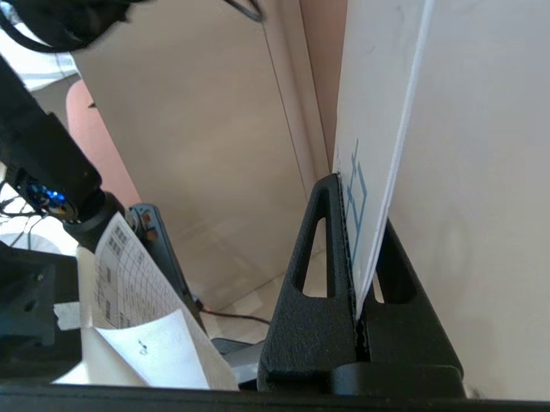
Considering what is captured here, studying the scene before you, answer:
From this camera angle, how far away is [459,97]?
1.393 feet

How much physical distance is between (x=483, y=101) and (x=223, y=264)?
0.80m

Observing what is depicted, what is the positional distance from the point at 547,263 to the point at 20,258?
542 mm

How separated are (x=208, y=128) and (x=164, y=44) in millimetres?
186

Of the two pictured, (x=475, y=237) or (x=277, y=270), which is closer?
(x=475, y=237)

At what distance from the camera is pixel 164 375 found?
25.4 cm

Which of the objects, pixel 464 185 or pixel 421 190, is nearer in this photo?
pixel 464 185

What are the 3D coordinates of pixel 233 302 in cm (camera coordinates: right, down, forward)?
(-12.5, 29.7, 114.9)

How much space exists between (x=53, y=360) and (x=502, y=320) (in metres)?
0.62

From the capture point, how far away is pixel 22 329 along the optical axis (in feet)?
0.79

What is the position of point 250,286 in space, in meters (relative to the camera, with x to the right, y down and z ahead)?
(-0.073, 0.248, 1.148)

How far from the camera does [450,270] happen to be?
2.099 ft

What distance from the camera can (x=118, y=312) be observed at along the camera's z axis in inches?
11.85

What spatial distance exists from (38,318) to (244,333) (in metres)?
0.89

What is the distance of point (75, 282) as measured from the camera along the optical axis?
0.28 m

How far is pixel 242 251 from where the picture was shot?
1.05 meters

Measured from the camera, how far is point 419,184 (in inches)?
23.41

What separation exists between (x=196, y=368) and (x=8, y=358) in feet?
0.35

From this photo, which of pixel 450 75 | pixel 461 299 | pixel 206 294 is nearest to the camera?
pixel 450 75

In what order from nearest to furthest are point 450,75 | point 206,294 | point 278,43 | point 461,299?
point 450,75 < point 461,299 < point 278,43 < point 206,294

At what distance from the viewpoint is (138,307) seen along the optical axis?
0.34m

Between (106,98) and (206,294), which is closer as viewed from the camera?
(106,98)

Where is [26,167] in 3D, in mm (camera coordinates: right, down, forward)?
(-281, -44, 441)
